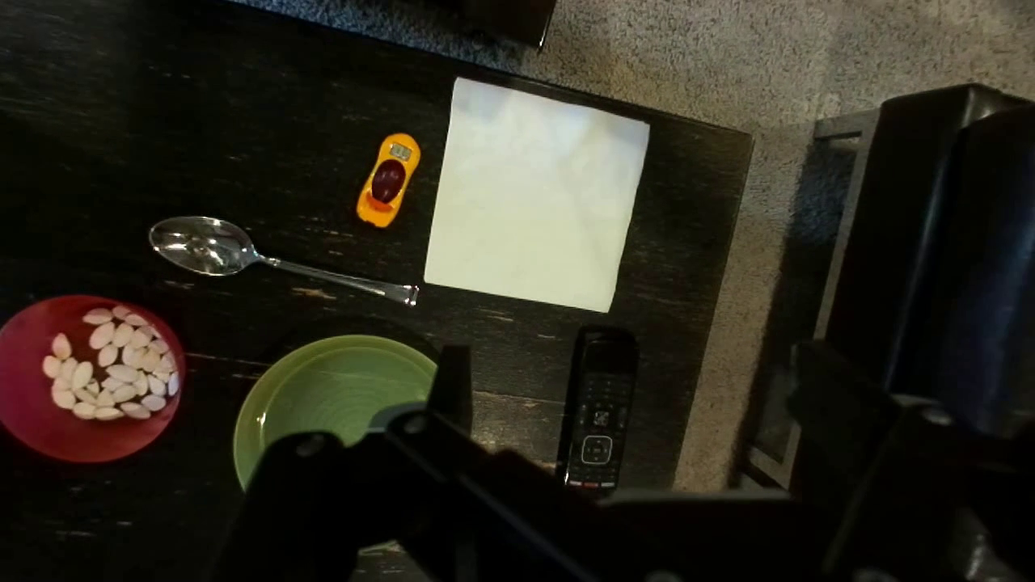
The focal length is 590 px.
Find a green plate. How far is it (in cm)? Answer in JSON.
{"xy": [346, 377], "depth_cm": 49.4}
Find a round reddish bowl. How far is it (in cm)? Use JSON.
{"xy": [69, 439], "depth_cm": 44.8}
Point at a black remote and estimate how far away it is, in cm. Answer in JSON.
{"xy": [601, 382], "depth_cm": 52.3}
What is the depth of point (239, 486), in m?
0.50
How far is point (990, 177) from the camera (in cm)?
66.7
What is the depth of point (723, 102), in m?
0.92
